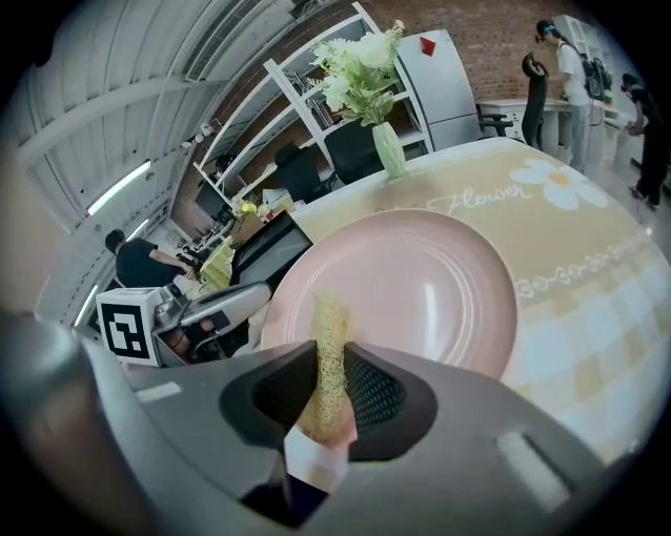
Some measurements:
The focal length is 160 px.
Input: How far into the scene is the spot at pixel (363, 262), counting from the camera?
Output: Roughly 208 mm
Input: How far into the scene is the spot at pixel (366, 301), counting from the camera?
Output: Roughly 170 mm
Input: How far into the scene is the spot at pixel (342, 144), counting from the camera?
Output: Roughly 1213 mm
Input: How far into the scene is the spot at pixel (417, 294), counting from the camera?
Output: Roughly 144 mm
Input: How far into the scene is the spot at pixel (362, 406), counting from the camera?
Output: Roughly 77 mm
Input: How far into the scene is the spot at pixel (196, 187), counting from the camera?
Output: Roughly 2566 mm
